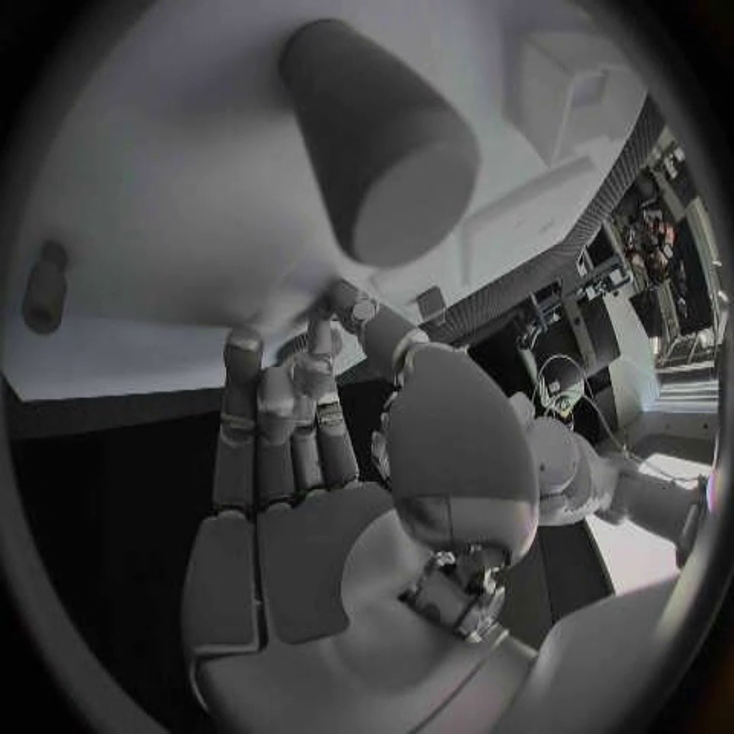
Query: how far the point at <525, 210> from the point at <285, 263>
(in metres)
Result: 0.141 m.
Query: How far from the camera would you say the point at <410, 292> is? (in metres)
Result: 0.147 m.
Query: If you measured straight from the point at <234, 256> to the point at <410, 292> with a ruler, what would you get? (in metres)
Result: 0.121 m.
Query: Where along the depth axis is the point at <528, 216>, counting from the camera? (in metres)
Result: 0.098 m.
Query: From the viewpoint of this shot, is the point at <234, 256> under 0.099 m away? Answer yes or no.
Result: Yes.
